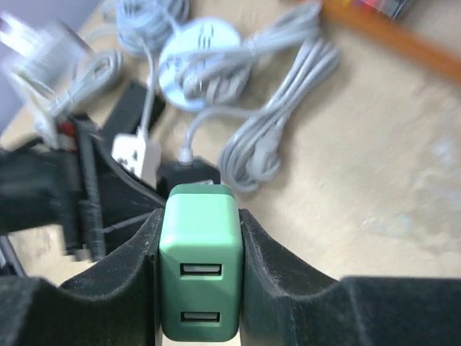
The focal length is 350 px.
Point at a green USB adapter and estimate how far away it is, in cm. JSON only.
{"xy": [200, 242], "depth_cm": 10.2}
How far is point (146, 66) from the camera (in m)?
0.494
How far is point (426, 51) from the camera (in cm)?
31.0
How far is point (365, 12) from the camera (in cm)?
34.2
